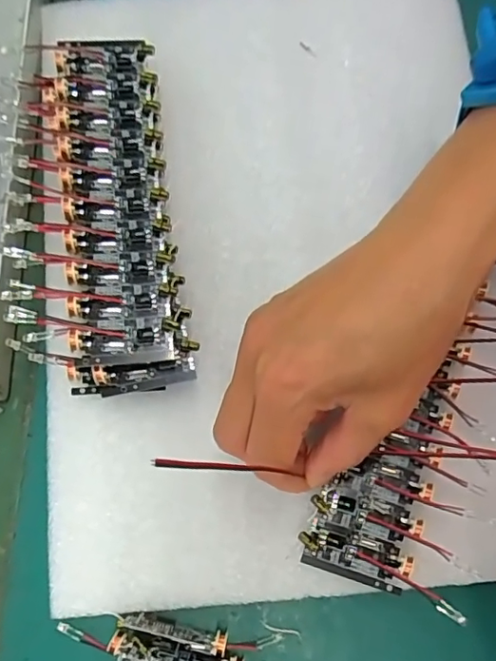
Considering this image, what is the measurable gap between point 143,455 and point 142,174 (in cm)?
12.8

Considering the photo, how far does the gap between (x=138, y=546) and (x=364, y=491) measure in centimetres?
9.9

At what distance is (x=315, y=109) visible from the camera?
30.3cm

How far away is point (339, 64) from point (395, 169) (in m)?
0.068

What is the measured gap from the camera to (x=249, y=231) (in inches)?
10.86

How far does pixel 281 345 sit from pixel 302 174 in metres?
0.136

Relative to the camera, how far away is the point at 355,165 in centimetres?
29.0

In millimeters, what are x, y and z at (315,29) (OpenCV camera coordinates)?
(35, -151, 322)

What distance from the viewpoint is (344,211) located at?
27.9 cm

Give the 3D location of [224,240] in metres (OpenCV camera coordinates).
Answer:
(-0.012, -0.039, 0.275)

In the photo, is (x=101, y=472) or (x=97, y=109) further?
(x=97, y=109)

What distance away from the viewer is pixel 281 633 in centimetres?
21.1

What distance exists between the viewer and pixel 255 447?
18.3 centimetres

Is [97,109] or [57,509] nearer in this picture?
[57,509]

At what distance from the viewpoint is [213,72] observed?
1.007ft

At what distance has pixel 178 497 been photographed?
22.6 centimetres

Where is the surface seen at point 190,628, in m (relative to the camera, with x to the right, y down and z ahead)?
(-0.025, 0.128, 0.213)

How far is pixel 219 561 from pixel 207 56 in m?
0.252

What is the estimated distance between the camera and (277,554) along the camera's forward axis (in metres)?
0.216

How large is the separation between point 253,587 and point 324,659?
0.141ft

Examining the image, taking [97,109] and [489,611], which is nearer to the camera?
[489,611]
